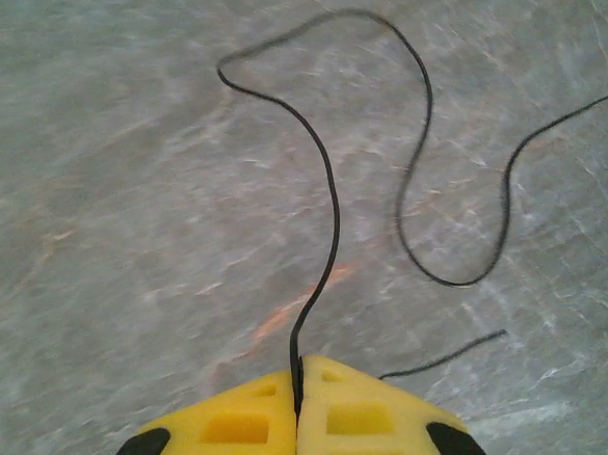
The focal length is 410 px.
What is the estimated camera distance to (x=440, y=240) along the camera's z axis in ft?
0.593

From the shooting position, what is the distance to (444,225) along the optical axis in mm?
181

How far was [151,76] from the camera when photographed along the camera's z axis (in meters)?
0.187

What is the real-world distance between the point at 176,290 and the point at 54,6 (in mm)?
147

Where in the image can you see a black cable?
[337, 208]

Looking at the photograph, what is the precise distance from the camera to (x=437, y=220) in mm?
182

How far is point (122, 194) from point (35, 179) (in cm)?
4.1

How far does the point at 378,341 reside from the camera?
0.177 m

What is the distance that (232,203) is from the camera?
182mm

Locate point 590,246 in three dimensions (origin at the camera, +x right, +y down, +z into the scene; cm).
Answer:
(12.5, 0.8, 18.1)

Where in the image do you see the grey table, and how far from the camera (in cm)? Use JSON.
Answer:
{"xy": [90, 185], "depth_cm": 18.3}

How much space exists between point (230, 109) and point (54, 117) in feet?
0.270

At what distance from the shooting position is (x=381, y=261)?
180 mm

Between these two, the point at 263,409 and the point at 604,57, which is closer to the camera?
the point at 263,409

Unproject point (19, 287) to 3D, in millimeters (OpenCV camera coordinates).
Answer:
(-129, 27, 180)

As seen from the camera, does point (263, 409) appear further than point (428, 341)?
No

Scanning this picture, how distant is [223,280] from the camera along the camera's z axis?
180mm
